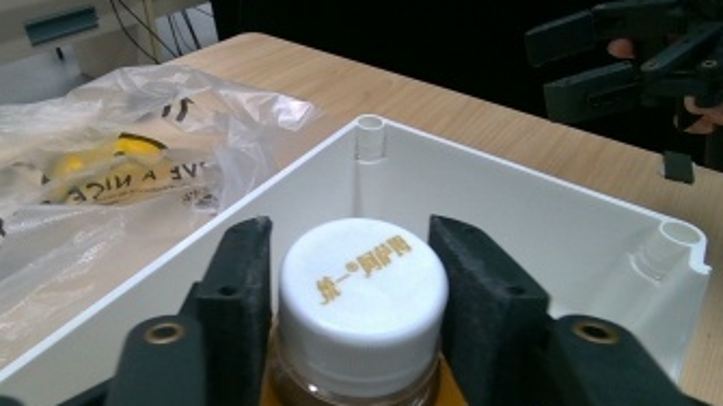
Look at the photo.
Question: What's the grasp width for the white cap @ [361, 296]?
A) 12.1 centimeters
B) 5.8 centimeters
C) 2.8 centimeters
Answer: C) 2.8 centimeters

